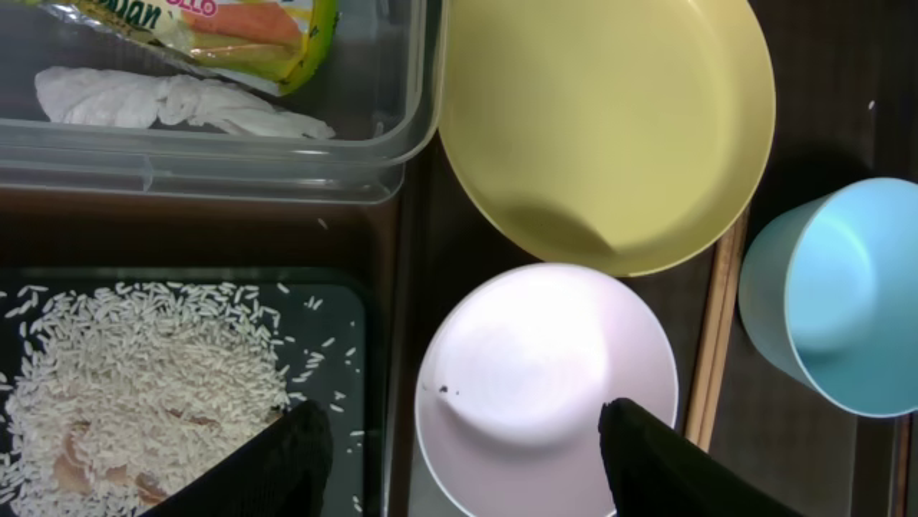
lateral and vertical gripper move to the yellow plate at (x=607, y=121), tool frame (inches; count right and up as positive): (3.1, 1.1)
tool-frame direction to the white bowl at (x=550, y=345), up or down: down
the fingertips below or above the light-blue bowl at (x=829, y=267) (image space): below
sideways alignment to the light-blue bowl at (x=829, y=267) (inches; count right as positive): 8.7
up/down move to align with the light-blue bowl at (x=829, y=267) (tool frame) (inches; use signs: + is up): -2.1
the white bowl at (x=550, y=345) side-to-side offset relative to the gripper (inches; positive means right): 1.8
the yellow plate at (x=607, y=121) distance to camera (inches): 10.0
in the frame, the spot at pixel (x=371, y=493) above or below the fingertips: below
